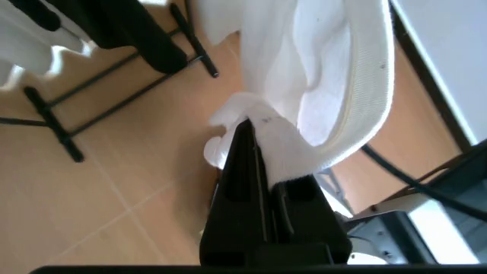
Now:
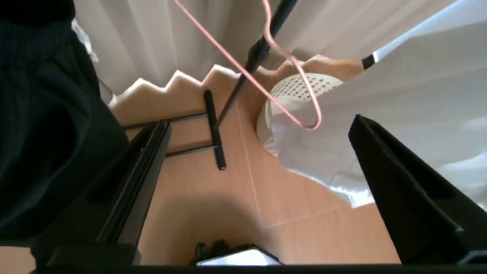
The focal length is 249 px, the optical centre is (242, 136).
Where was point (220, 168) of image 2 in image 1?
[213, 76]
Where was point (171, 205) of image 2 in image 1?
[182, 125]
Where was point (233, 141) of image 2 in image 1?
[216, 46]
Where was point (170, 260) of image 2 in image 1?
[200, 170]
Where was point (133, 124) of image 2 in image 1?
[115, 64]
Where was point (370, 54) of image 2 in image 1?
out of view
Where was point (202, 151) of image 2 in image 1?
[191, 67]
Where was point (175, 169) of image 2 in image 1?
[172, 92]
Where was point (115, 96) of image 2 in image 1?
[85, 43]
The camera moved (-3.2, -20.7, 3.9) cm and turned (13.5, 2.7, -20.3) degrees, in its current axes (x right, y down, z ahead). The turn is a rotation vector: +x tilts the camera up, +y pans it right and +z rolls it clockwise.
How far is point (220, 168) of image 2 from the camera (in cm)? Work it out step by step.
Match in image 1: (213, 76)
Lens distortion: small
Without the rotation = (213, 76) rotated by (-13.5, -2.7, 20.3) degrees = (214, 126)
Shift in y = 126 - 168 = -42 px
Pixels from centre = 126 - 136 = -10 px
Depth = (focal length · move down - pixels from centre · move ahead) / shift = (249 · (-20.7) - (-10) · 3.9) / (-42) = (-5154.3 - (-39)) / (-42) = -5115.3 / (-42) = 121.8 cm
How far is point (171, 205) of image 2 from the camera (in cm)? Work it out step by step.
Match in image 1: (182, 125)
Lens distortion: small
Without the rotation = (182, 125) rotated by (-13.5, -2.7, 20.3) degrees = (166, 160)
Shift in y = 160 - 205 = -45 px
Pixels from centre = 160 - 136 = 24 px
Depth = (focal length · move down - pixels from centre · move ahead) / shift = (249 · (-20.7) - 24 · 3.9) / (-45) = (-5154.3 - 93.6) / (-45) = -5247.9 / (-45) = 116.6 cm
